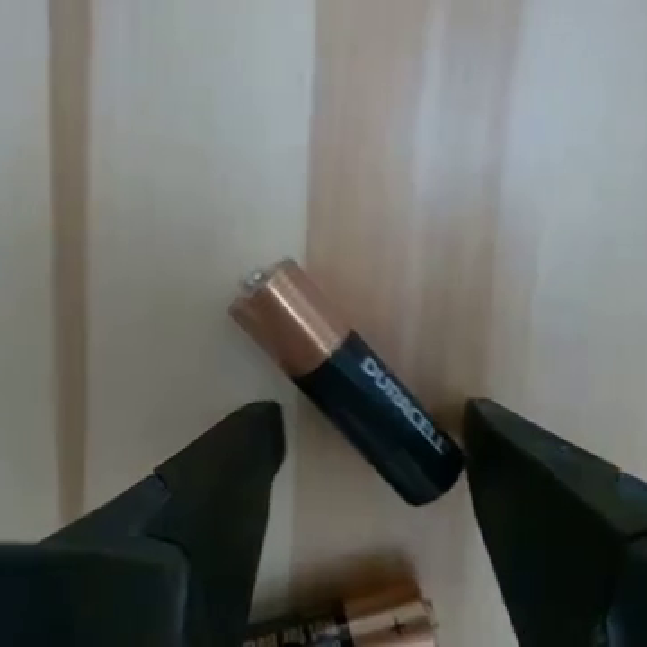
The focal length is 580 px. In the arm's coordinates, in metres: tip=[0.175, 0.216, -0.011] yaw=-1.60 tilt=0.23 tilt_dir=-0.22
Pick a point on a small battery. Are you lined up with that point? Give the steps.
Small battery: at (283, 308)
Going straight down, the gripper lands at: (366, 424)
Error right in the image ≈ -0.015 m
Error up in the image ≈ 0.024 m
Image right, in the arm's axes = (cos(yaw), sin(yaw)) = (cos(-1.60), sin(-1.60)) = (-0.029, -1.000)
Image up, in the arm's axes = (-sin(yaw), cos(yaw)) = (1.000, -0.029)
Move = error right × image right + error up × image up = -0.015 × (-0.029, -1.000) + 0.024 × (1.000, -0.029) = (0.024, 0.014) m
Target = tip + move = (0.175, 0.216) + (0.024, 0.014) = (0.199, 0.230) m
Length of the move = √(0.024² + 0.014²) = 0.028 m
Lined up (within 0.02 m)? 0.028 ≥ 0.02, so no
